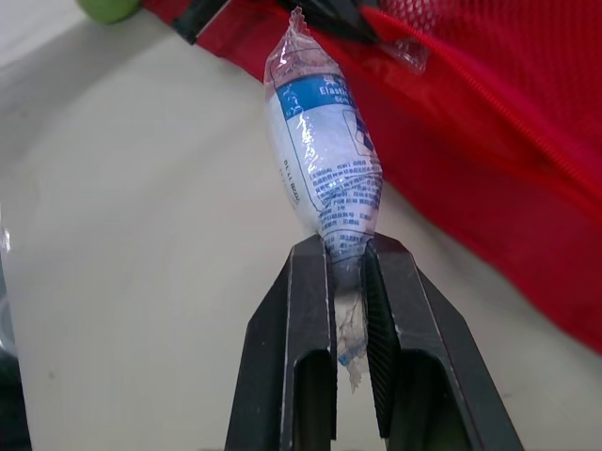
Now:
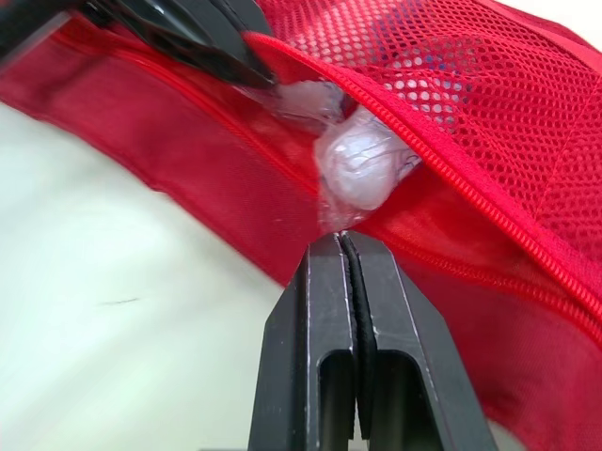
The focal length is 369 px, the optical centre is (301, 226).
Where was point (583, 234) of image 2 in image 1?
out of view
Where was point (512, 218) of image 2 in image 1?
moved
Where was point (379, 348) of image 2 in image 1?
on the gripper
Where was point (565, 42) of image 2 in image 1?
out of view
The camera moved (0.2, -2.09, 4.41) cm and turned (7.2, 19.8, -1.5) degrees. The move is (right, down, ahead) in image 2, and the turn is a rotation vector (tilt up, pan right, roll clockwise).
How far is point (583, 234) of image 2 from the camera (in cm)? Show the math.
In image 1: out of view, so can't triangulate
Estimated depth: about 10.4 cm
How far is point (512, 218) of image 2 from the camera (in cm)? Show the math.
In image 1: it moved, so can't triangulate
Estimated depth: about 8.5 cm
